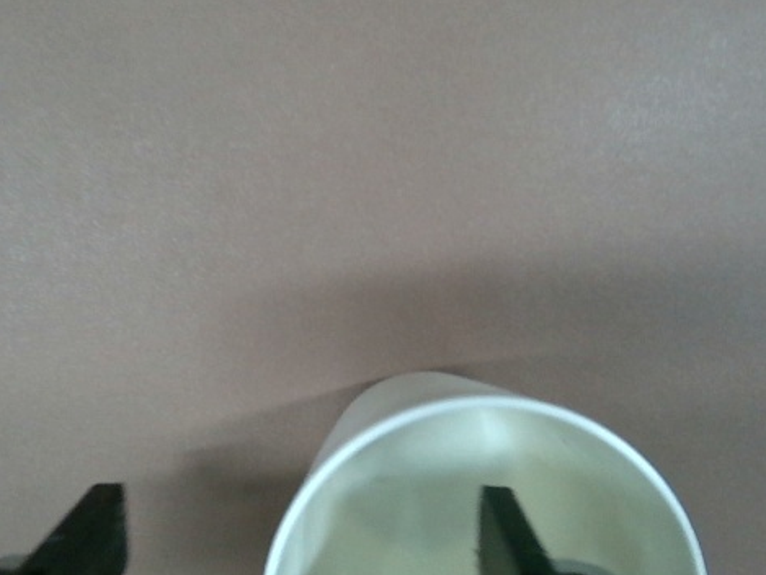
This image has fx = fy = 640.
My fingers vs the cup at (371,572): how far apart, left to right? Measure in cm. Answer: Close to 1.9 cm to the right.
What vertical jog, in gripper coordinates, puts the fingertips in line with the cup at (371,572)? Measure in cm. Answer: You'd move 2.1 cm down.
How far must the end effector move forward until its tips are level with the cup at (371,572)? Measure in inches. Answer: 0.5 in.
